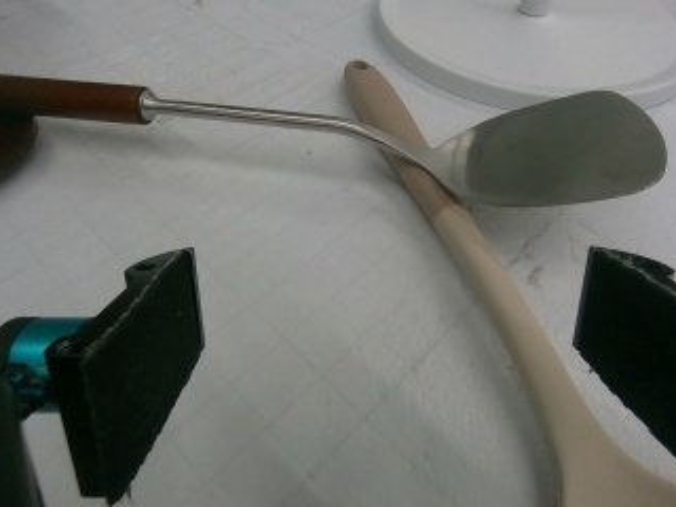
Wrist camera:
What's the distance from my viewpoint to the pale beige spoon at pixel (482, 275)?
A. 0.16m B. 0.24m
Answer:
A
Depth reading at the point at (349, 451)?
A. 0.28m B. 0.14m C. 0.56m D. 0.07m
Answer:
B
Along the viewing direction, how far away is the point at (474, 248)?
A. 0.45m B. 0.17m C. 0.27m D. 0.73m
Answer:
B
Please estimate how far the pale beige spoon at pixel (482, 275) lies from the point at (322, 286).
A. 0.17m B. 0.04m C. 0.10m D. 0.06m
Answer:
D
